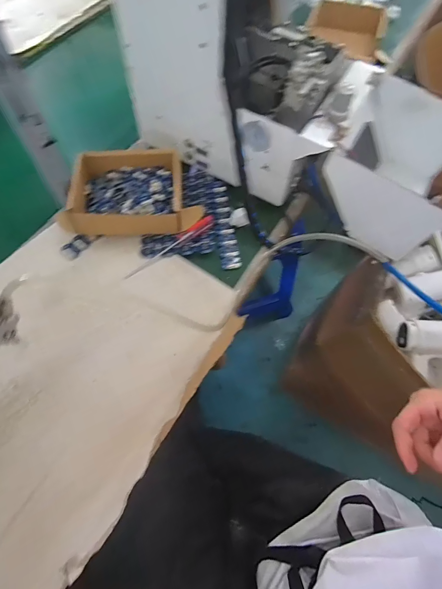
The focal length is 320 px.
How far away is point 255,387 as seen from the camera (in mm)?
1125

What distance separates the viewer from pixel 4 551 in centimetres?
35.1

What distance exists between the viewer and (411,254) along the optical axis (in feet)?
2.49

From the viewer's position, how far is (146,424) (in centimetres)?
41.8

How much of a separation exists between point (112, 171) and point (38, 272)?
0.21 m

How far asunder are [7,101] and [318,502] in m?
0.66

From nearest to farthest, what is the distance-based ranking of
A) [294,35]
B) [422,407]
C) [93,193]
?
1. [422,407]
2. [294,35]
3. [93,193]

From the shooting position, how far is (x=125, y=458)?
39.8 cm

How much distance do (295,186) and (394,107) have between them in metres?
0.23

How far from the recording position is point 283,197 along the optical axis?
538mm

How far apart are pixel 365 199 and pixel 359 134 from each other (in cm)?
15.7

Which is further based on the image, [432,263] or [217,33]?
[432,263]

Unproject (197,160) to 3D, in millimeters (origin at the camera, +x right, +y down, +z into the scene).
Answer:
(-41, -238, 573)

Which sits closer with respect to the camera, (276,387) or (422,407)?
(422,407)

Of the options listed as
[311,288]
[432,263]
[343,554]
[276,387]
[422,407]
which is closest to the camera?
[422,407]

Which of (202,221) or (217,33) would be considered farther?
(202,221)

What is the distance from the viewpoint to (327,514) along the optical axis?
1.481ft

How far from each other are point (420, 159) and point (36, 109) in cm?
63.2

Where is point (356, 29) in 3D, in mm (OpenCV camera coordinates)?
(294, -576, 700)

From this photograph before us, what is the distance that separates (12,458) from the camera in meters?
0.39

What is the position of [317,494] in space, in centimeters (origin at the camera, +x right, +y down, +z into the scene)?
(14.3, 29.7, 47.8)

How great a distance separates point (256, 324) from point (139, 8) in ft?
3.06

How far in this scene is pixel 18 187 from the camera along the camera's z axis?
90.6cm
